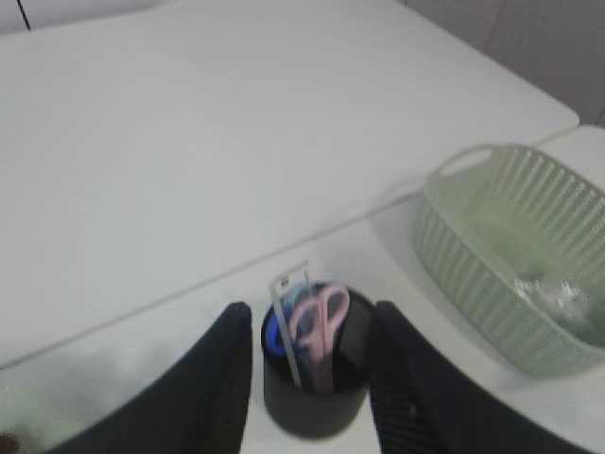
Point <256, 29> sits 81.6 cm from the camera.
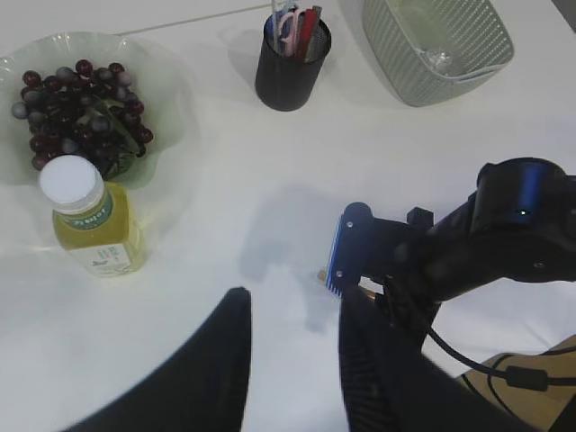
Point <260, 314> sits 50.8 cm from the camera.
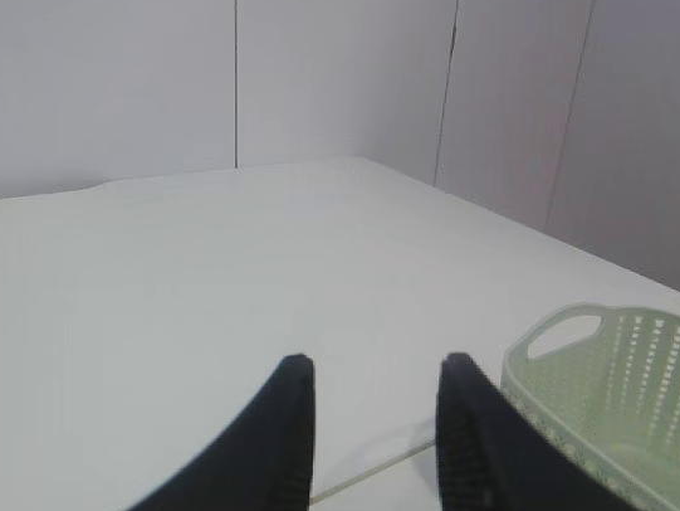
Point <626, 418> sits 39.3 cm from the camera.
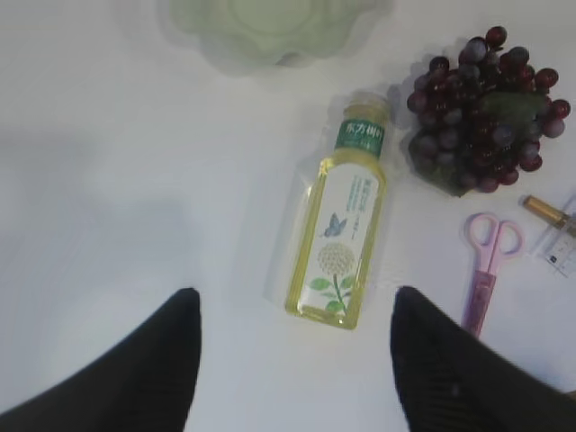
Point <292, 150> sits 43.1 cm from the camera.
